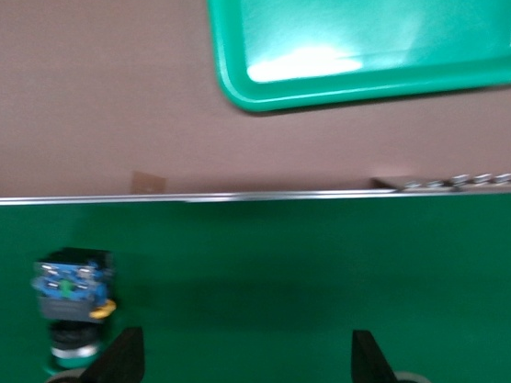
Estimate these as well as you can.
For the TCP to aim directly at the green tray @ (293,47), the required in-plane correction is 3 centimetres right and 17 centimetres up.
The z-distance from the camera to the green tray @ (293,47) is 27 centimetres.
